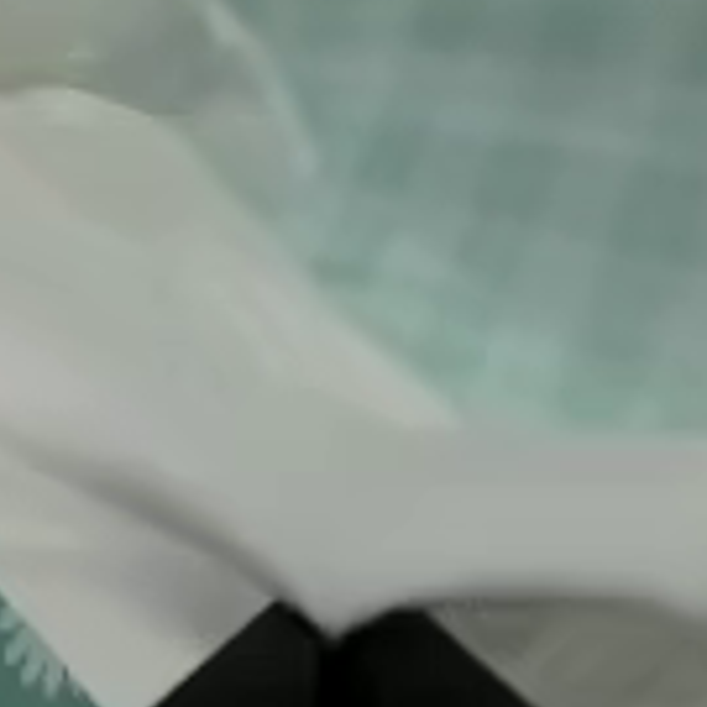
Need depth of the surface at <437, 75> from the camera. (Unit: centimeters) Roughly 64.4 centimeters
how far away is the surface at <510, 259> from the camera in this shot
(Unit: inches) Roughly 23.1 inches
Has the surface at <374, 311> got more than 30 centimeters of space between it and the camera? Yes
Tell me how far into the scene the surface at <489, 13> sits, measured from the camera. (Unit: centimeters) Roughly 64.0 centimeters
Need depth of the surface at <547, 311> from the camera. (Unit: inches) Roughly 22.3 inches
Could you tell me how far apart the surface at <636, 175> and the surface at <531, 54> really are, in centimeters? Roughly 9.6 centimeters
